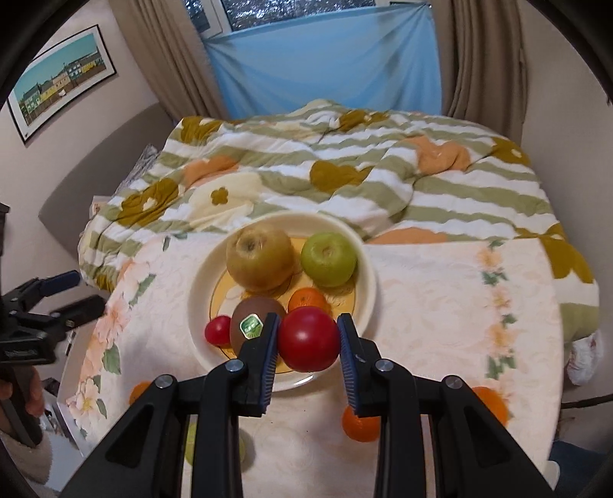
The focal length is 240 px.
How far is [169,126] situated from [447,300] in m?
1.789

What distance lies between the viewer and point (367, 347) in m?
0.087

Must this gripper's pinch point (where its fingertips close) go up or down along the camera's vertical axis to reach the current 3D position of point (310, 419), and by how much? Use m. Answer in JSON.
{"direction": "down", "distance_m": 0.100}

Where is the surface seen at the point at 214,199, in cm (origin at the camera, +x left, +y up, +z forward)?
(29.7, 19.8, 69.7)

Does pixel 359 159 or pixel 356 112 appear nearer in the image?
pixel 359 159

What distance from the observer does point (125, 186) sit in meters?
0.931

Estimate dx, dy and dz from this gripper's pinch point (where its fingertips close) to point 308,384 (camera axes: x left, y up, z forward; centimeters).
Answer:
(0.0, -7.3, 6.1)

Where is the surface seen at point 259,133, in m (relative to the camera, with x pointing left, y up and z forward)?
(0.184, 0.491, 0.792)

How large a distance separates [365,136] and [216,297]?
79.2 cm

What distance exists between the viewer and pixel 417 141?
0.626m

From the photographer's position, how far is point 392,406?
5.4 centimetres

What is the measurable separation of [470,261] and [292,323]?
0.758 ft

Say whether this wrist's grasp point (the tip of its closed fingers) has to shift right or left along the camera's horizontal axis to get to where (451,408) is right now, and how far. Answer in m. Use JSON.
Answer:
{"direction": "right", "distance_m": 0.041}

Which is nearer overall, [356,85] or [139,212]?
[139,212]

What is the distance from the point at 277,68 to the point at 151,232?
113.4cm

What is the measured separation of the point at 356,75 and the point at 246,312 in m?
1.354

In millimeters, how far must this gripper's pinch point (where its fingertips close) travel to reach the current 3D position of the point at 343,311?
95

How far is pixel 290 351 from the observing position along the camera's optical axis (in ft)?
0.320

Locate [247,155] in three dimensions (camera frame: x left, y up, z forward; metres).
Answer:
(0.226, 0.401, 0.809)

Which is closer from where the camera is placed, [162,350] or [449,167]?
[162,350]

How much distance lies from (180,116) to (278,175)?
1.171m

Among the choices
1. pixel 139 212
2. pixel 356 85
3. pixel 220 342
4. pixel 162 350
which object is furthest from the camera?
pixel 356 85

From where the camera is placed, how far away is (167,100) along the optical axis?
1085mm

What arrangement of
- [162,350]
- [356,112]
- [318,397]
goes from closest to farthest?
[318,397]
[162,350]
[356,112]

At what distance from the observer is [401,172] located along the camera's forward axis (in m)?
0.554

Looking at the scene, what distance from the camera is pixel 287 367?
0.641 ft

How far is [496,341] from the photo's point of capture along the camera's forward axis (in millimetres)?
162
